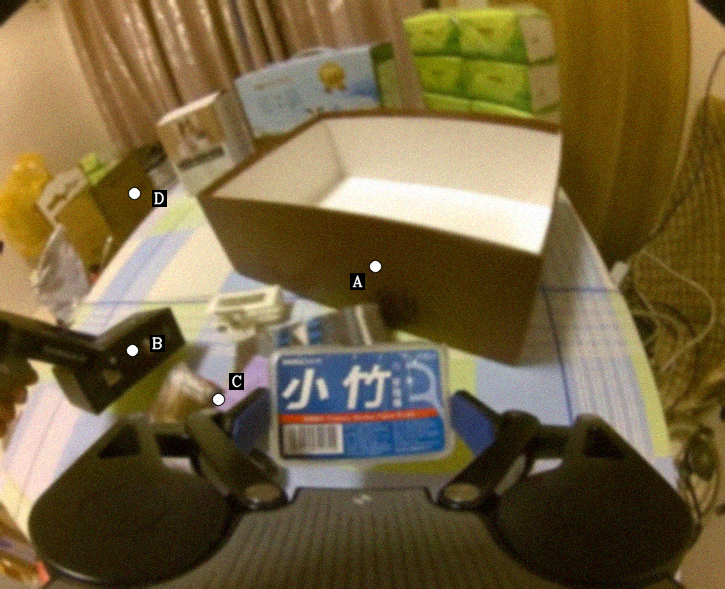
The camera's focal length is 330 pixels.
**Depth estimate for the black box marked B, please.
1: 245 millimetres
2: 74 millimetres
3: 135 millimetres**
1

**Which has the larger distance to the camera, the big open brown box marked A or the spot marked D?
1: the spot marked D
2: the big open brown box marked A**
1

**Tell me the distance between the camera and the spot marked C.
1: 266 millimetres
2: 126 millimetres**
1

